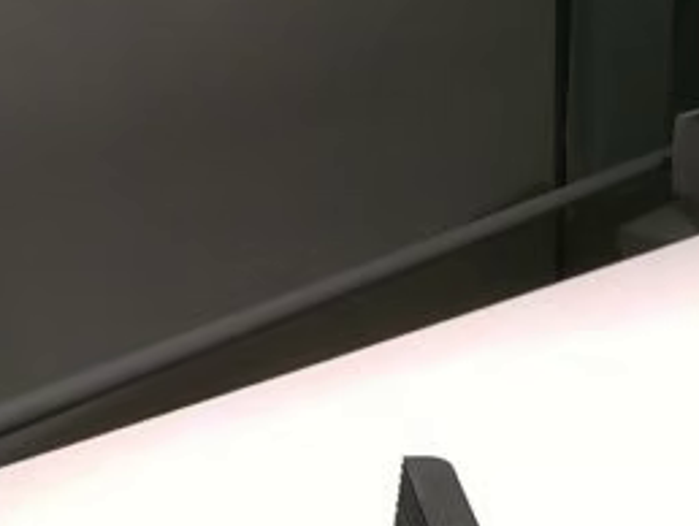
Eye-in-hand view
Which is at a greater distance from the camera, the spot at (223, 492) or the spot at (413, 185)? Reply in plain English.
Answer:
Looking at the spot at (223, 492) and the spot at (413, 185), the one further back is the spot at (413, 185).
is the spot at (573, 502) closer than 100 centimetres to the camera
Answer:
yep
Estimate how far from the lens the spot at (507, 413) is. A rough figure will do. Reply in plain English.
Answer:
The spot at (507, 413) is at a depth of 53 centimetres.
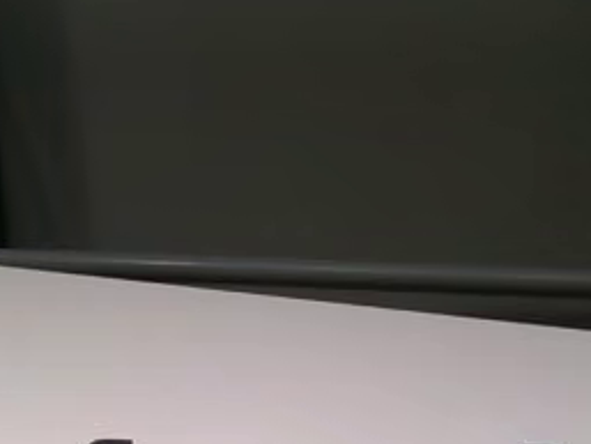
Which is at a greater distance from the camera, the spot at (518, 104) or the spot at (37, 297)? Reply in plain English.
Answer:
Looking at the spot at (518, 104) and the spot at (37, 297), the one further back is the spot at (518, 104).
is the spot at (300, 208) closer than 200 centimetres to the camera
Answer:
yep
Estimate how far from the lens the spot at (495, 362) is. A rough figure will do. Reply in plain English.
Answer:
The spot at (495, 362) is at a depth of 42 centimetres.
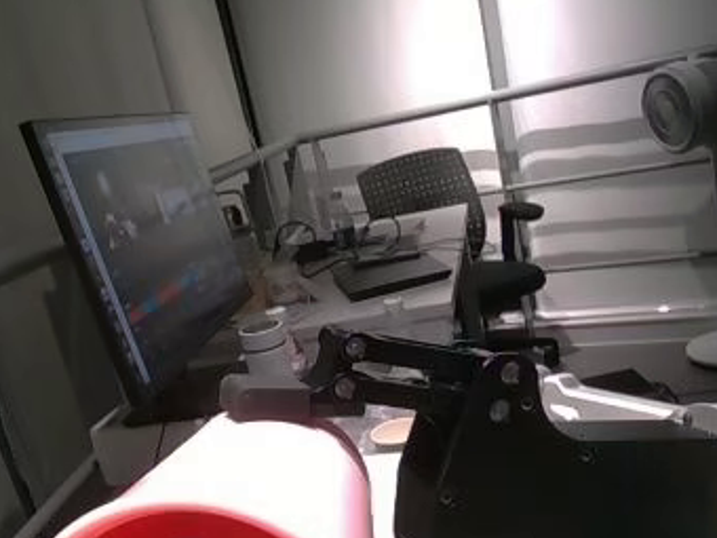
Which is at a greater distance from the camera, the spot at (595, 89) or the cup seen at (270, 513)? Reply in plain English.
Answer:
Looking at the spot at (595, 89) and the cup seen at (270, 513), the one further back is the spot at (595, 89).
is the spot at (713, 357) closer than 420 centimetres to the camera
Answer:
yep
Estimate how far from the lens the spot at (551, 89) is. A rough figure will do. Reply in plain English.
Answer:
The spot at (551, 89) is at a depth of 315 centimetres.
